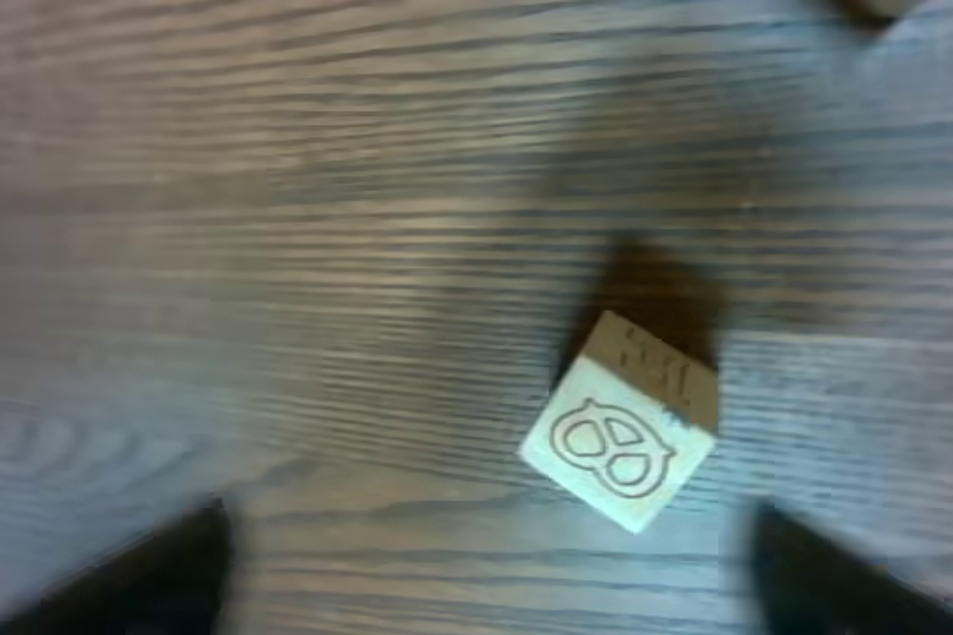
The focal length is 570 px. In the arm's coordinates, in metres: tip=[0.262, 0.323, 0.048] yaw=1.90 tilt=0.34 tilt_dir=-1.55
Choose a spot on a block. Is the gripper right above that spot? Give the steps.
Block: pixel (620, 441)
Where the gripper would land: (527, 445)
Error right in the picture ~ 0.019 m
Error up in the picture ~ 0.004 m
Picture right, in the arm's axes = (cos(yaw), sin(yaw)) = (cos(1.90), sin(1.90)) = (-0.323, 0.946)
Picture up, in the arm's axes = (-sin(yaw), cos(yaw)) = (-0.946, -0.323)
Move = error right * picture right + error up * picture up = 0.019 * (-0.323, 0.946) + 0.004 * (-0.946, -0.323) = (-0.010, 0.017) m
Goal = tip + move = (0.262, 0.323) + (-0.010, 0.017) = (0.252, 0.340) m
Distance to move = sqrt((-0.010)**2 + 0.017**2) = 0.01972 m
Lined up (within 0.02 m)? 0.01972 < 0.02, so yes
